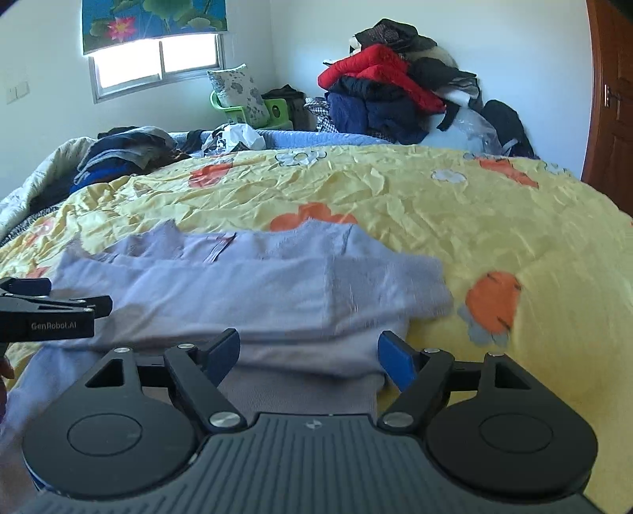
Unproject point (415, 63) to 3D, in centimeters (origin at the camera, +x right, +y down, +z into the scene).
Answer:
(54.5, -106.3, 122.0)

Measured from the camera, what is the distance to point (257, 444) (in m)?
0.048

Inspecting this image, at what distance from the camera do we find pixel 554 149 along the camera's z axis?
1246mm

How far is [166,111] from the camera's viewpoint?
1.781 meters

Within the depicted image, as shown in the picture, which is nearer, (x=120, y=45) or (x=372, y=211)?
(x=372, y=211)

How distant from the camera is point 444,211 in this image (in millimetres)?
333

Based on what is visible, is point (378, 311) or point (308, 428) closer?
point (308, 428)

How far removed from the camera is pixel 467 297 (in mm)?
207

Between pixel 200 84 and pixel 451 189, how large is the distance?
2259 mm

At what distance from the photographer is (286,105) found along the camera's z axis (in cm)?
207.8

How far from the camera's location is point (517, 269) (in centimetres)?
23.0

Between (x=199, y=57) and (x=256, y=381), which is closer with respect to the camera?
(x=256, y=381)

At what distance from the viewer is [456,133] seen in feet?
4.172

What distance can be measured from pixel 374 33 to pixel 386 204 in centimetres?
150.0

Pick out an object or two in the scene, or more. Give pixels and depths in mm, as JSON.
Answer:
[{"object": "pale lavender fleecy garment", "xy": [253, 285], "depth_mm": 241}, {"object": "yellow bedspread", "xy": [435, 206], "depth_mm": 347}]

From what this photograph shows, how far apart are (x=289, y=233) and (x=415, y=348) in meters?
0.181

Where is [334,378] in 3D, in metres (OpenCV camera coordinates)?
(0.013, 0.066, 0.160)

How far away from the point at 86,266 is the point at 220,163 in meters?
0.392
